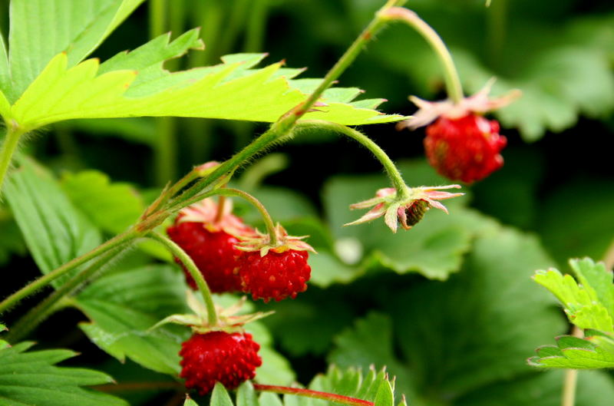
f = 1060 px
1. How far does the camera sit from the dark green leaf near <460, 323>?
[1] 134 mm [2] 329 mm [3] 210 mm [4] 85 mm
[3] 210 mm
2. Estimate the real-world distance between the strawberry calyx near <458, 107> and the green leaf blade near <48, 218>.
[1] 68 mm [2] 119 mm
[1] 68 mm
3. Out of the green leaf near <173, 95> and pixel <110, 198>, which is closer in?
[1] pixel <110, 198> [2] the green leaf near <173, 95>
[2] the green leaf near <173, 95>
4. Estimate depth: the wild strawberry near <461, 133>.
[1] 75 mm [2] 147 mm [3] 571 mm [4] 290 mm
[2] 147 mm
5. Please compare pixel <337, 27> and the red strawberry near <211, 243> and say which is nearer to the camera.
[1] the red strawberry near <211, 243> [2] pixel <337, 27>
[1] the red strawberry near <211, 243>
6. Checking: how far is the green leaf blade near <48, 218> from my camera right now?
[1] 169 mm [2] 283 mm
[1] 169 mm
